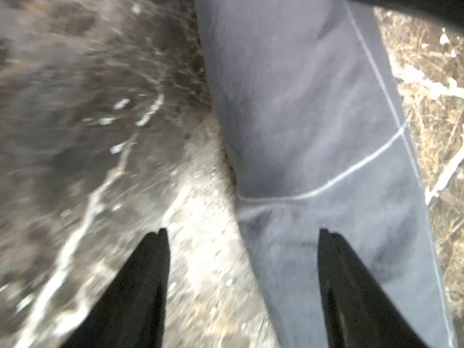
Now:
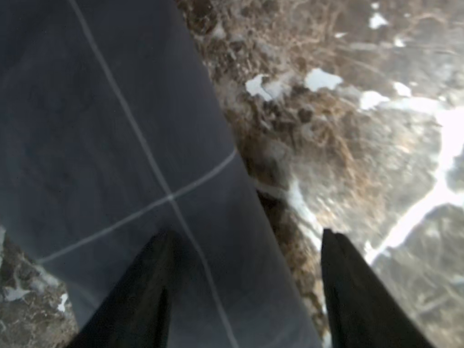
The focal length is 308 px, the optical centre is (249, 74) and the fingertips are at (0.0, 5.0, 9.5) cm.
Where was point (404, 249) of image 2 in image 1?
[446, 190]
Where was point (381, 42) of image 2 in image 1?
[445, 52]
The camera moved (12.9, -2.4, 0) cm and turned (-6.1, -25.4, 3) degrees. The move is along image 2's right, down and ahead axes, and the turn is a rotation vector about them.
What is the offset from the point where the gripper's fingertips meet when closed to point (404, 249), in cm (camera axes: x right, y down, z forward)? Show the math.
Match in image 1: (446, 190)
Lens distortion: small
Without the rotation = (446, 190) rotated by (6.1, 25.4, -3) degrees = (732, 188)
Parallax in x = 732 - 404 = 328 px
Pixels from centre = 732 - 249 = 483 px
Depth = (focal length * move right - pixels from centre * move ahead) / parallax = (308 * 12.9 - 483 * 0) / 328 = (3973.2 - 0) / 328 = 3973.2 / 328 = 12.1 cm
Right of the camera: about 6.1 cm
Down from the camera: about 6.5 cm
Offset = (right, down, depth) - fingertips = (6.1, 6.5, 12.1) - (0.0, 5.0, 9.5) = (6.1, 1.5, 2.6) cm
Between the fingers? no
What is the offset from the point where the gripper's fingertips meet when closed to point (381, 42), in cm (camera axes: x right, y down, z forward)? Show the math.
Match in image 1: (445, 52)
Lens distortion: small
Without the rotation = (445, 52) rotated by (6.1, 25.4, -3) degrees = (745, -27)
Parallax in x = 745 - 381 = 364 px
Pixels from centre = 745 - 249 = 496 px
Depth = (focal length * move right - pixels from centre * move ahead) / parallax = (308 * 12.9 - 496 * 0) / 364 = (3973.2 - 0) / 364 = 3973.2 / 364 = 10.9 cm
Right of the camera = (x - centre x) * depth / focal length = (381 - 249) * 10.9 / 308 = 4.7 cm
Down from the camera = (y - centre y) * depth / focal length = (42 - 74) * 10.9 / 308 = -1.1 cm
Offset = (right, down, depth) - fingertips = (4.7, -1.1, 10.9) - (0.0, 5.0, 9.5) = (4.7, -6.1, 1.4) cm
Between the fingers? no
